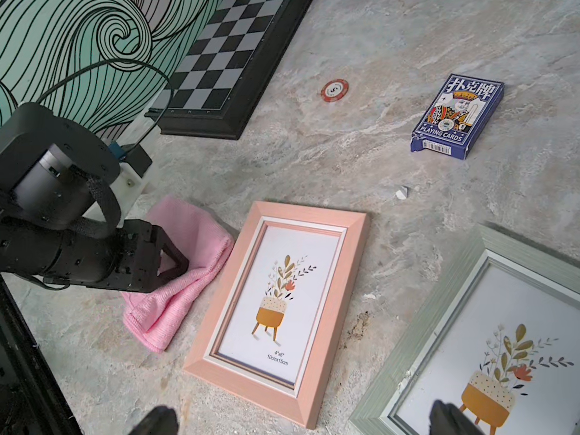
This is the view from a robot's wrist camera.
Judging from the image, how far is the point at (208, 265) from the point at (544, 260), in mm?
325 millimetres
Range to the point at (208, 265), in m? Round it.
0.39 metres
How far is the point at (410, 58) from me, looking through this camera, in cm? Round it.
44 centimetres
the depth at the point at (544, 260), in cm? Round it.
27 centimetres
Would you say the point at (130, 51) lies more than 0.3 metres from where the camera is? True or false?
True
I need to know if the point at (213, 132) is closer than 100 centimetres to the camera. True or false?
True
